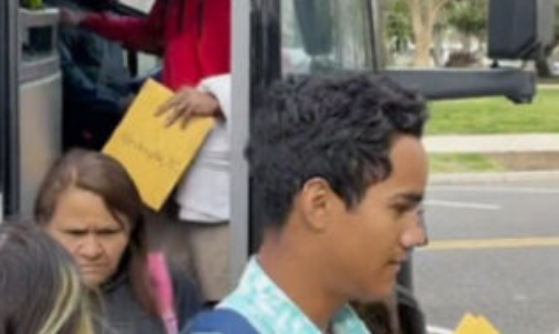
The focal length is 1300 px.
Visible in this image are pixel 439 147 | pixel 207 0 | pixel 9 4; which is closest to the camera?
pixel 9 4

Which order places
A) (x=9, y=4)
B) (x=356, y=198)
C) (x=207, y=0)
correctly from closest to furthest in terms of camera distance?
(x=356, y=198), (x=9, y=4), (x=207, y=0)

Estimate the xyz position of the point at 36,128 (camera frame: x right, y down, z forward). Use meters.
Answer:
(-0.60, -0.10, 3.21)

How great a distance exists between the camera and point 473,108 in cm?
2605

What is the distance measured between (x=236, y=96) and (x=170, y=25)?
1.77ft

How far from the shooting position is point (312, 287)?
216 cm

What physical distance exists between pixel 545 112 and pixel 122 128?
901 inches

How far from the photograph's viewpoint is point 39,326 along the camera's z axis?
6.49ft

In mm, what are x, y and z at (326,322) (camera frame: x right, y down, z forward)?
(79, 263, 2200)

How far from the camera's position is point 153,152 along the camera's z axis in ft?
10.9

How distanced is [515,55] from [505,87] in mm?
256

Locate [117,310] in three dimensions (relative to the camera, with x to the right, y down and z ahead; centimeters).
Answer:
(-38, 33, 304)

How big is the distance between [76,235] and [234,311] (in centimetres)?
101

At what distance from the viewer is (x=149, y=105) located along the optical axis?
3326mm

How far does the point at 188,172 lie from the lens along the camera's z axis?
333 cm

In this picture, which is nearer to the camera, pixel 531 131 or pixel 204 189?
pixel 204 189

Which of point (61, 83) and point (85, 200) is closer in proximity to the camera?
point (85, 200)

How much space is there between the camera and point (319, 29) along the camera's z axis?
3497 millimetres

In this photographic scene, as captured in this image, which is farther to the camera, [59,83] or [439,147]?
[439,147]

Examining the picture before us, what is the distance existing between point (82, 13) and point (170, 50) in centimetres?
71

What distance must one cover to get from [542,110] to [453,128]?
14.3 ft

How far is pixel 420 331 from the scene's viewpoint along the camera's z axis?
3.79m

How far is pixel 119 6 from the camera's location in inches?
180
